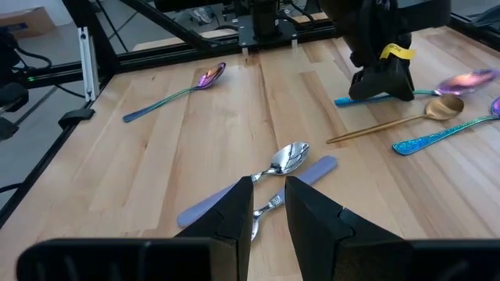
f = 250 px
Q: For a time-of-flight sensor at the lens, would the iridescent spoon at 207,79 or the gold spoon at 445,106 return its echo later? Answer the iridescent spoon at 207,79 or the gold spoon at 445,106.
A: the iridescent spoon
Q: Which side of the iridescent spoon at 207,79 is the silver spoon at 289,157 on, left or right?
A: right
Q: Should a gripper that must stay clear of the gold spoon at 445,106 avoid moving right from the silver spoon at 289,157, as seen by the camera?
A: yes
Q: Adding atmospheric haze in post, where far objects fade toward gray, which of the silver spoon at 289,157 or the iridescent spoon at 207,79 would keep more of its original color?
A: the silver spoon
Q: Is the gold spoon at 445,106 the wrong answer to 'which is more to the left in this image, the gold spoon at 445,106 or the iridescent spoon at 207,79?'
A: yes
